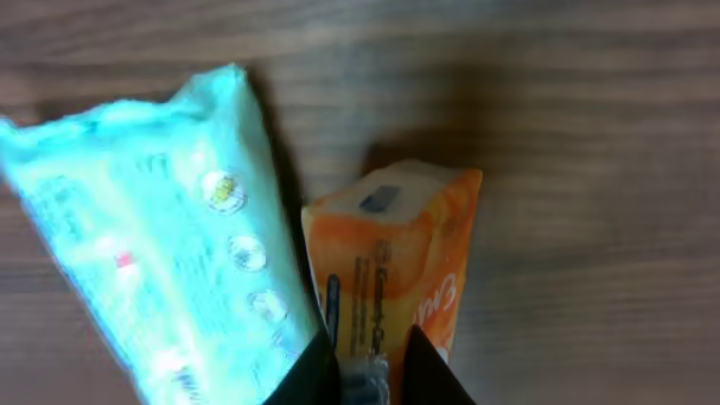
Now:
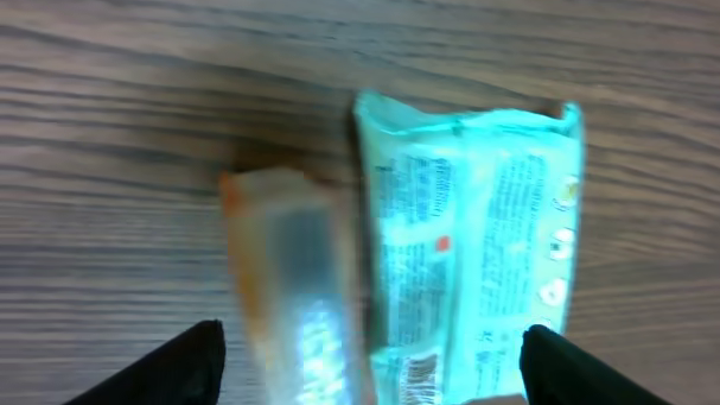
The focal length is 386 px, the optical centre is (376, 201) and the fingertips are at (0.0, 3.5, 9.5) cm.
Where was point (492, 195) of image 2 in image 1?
[134, 206]
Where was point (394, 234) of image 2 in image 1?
[69, 254]
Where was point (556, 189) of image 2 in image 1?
[204, 190]
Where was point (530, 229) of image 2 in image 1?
[200, 240]
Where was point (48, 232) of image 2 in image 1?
out of view
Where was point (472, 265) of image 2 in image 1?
[162, 283]
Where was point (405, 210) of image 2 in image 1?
[60, 231]
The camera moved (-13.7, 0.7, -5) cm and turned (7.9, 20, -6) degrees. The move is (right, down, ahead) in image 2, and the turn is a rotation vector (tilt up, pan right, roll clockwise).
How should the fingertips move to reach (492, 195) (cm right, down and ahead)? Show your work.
Match in image 1: (134, 206)
Lens distortion: small
Without the rotation = (134, 206) rotated by (-7.9, -20, 6) degrees = (-125, 228)
Shift in x = -125 − 492 = -617 px
Pixels from centre = -125 − 376 = -501 px
Depth = (focal length × move right − pixels from centre × move ahead) / shift = (386 × (-13.7) − (-501) × (-5)) / (-617) = (-5288.2 − 2505) / (-617) = -7793.2 / (-617) = 12.6 cm
Right of the camera = (x − centre x) × depth / focal length = (492 − 376) × 12.6 / 386 = 3.8 cm
Down from the camera = (y − centre y) × depth / focal length = (195 − 201) × 12.6 / 386 = -0.2 cm
From the fingertips = (right, down, depth) − fingertips = (3.8, -0.2, 12.6) − (0.0, 3.5, 9.5) = (3.8, -3.7, 3.1) cm
Would closing now pinch that exact spot? no
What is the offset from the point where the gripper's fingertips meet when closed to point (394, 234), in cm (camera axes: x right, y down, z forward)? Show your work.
Match in image 1: (69, 254)
Lens distortion: small
Without the rotation = (69, 254) rotated by (-7.9, -20, 6) degrees = (-284, 292)
Shift in x = -284 − 394 = -678 px
Pixels from centre = -284 − 376 = -660 px
Depth = (focal length × move right − pixels from centre × move ahead) / shift = (386 × (-13.7) − (-660) × (-5)) / (-678) = (-5288.2 − 3300) / (-678) = -8588.2 / (-678) = 12.7 cm
Right of the camera = (x − centre x) × depth / focal length = (394 − 376) × 12.7 / 386 = 0.6 cm
Down from the camera = (y − centre y) × depth / focal length = (234 − 201) × 12.7 / 386 = 1.1 cm
From the fingertips = (right, down, depth) − fingertips = (0.6, 1.1, 12.7) − (0.0, 3.5, 9.5) = (0.6, -2.4, 3.2) cm
Would closing now pinch that exact spot? no
